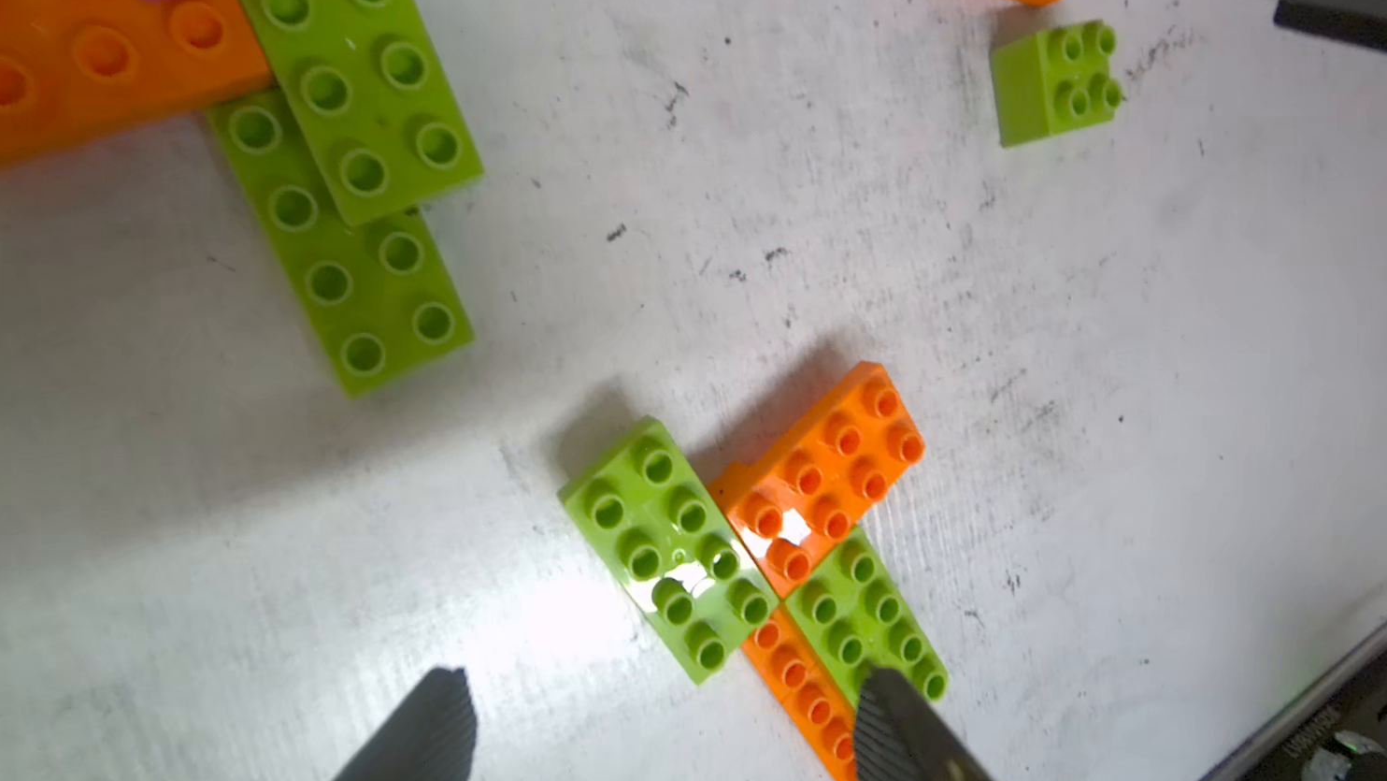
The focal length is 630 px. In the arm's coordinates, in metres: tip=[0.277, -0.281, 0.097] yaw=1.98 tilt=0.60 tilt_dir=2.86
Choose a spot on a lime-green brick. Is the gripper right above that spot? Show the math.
Lime-green brick: at (366, 275)
Going straight down, the gripper lands at: (544, 537)
Error right in the picture ≈ -0.043 m
Error up in the picture ≈ 0.064 m
Picture right, in the arm's axes = (cos(yaw), sin(yaw)) = (cos(1.98), sin(1.98)) = (-0.398, 0.917)
Picture up, in the arm's axes = (-sin(yaw), cos(yaw)) = (-0.917, -0.398)
Move = error right · picture right + error up · picture up = -0.043 · (-0.398, 0.917) + 0.064 · (-0.917, -0.398) = (-0.042, -0.065) m
New position = tip + move = (0.277, -0.281) + (-0.042, -0.065) = (0.235, -0.346) m
Length of the move = √((-0.042)² + (-0.065)²) = 0.077 m
Lined up (within 0.02 m)? 0.077 ≥ 0.02, so no
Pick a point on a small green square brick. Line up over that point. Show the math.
Small green square brick: at (641, 505)
Going straight down, the gripper lands at: (544, 537)
Error right in the picture ≈ 0.021 m
Error up in the picture ≈ 0.011 m
Picture right, in the arm's axes = (cos(yaw), sin(yaw)) = (cos(1.98), sin(1.98)) = (-0.398, 0.917)
Picture up, in the arm's axes = (-sin(yaw), cos(yaw)) = (-0.917, -0.398)
Move = error right · picture right + error up · picture up = 0.021 · (-0.398, 0.917) + 0.011 · (-0.917, -0.398) = (-0.018, 0.015) m
New position = tip + move = (0.277, -0.281) + (-0.018, 0.015) = (0.259, -0.266) m
Length of the move = √((-0.018)² + 0.015²) = 0.023 m
Lined up before moving (within 0.02 m)? 0.023 ≥ 0.02, so no
